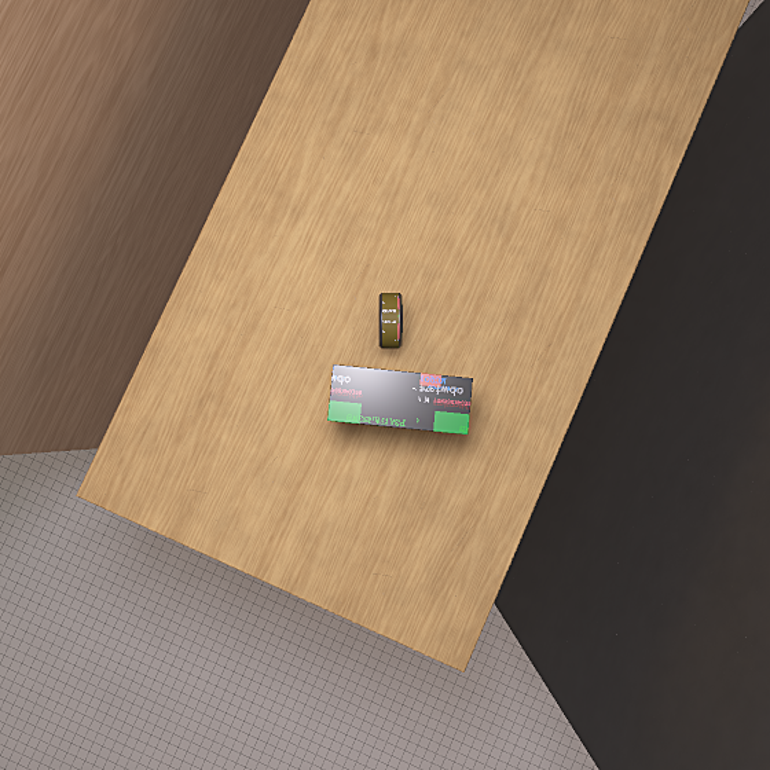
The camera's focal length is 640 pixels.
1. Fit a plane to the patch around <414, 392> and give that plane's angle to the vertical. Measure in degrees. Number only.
90
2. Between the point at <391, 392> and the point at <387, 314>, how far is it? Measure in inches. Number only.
5.0
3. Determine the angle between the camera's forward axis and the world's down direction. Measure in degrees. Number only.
4
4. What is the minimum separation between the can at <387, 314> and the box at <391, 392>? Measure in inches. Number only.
1.6
